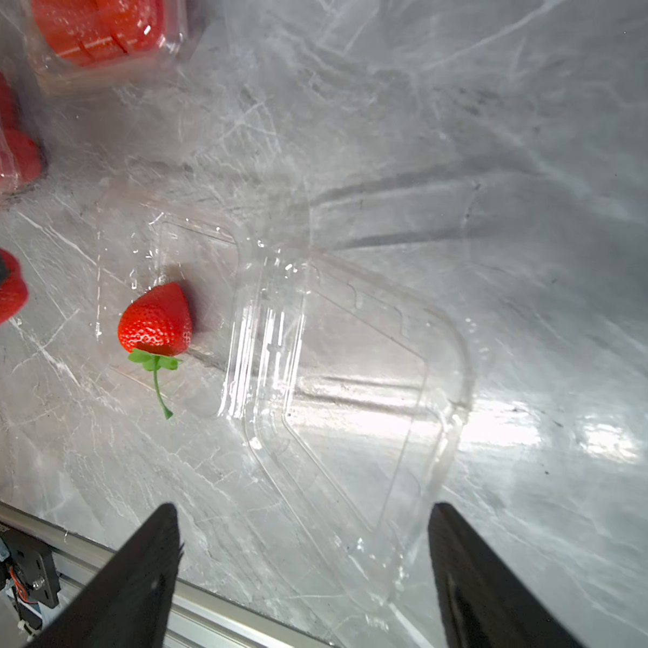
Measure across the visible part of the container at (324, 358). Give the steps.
Real size: about 25.1 cm
Edge pixels: (110, 190), (436, 491)
Size in the image = sqrt((436 - 110)^2 + (491 - 190)^2) = 444 px
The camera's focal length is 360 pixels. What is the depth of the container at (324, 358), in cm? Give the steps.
Depth = focal length * real size / size in the image = 360 * 25.1 / 444 = 20.4 cm
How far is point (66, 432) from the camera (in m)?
0.321
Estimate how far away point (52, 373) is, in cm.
31.2
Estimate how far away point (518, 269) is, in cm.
14.2
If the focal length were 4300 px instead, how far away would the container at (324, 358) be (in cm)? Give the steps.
Depth = focal length * real size / size in the image = 4300 * 25.1 / 444 = 243.1 cm
